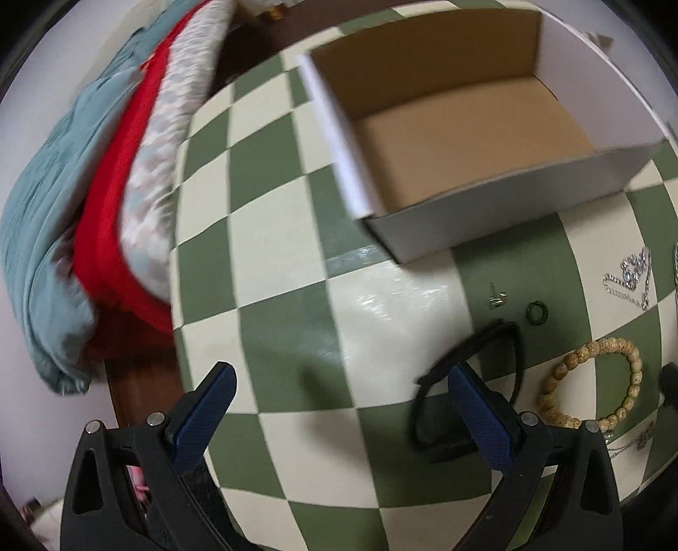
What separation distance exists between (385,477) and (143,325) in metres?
0.456

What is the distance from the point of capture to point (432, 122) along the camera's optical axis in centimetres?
14.0

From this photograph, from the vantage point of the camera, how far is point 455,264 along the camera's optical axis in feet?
0.425

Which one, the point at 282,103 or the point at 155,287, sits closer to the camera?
the point at 282,103

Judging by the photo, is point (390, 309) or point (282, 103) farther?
point (282, 103)

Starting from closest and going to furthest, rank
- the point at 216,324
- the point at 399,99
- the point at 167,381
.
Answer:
the point at 399,99
the point at 216,324
the point at 167,381

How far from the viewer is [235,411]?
0.173 meters

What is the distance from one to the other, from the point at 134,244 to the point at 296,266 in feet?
0.803

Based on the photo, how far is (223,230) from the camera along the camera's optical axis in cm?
19.7

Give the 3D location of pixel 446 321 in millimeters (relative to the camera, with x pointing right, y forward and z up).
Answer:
(56, 129, -18)

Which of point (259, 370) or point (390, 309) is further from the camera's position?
point (259, 370)

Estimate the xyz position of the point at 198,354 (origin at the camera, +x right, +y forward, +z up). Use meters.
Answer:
(-0.123, 0.194, -0.057)

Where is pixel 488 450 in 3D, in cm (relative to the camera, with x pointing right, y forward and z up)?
(5.1, 6.6, -5.6)

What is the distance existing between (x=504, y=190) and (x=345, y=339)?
0.370 feet

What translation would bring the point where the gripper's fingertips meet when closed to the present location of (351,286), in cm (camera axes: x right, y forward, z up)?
(0.6, 2.0, 3.5)

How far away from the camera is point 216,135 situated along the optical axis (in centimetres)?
22.5

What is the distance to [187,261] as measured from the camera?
0.696 ft

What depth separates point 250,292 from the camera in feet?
0.584

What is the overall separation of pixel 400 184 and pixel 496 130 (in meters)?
0.080

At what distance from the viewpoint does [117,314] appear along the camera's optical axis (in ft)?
1.034

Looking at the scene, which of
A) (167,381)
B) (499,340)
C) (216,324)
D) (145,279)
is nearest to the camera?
(499,340)

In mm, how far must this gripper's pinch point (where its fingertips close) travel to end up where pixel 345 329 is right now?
21

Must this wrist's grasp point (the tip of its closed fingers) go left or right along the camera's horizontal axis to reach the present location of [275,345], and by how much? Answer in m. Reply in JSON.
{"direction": "left", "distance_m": 0.043}

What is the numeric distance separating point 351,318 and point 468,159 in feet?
0.396

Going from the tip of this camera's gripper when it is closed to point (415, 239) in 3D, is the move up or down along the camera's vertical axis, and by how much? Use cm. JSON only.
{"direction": "up", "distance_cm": 5.5}

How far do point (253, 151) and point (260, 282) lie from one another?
0.120 metres

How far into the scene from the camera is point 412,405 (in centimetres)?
12.7
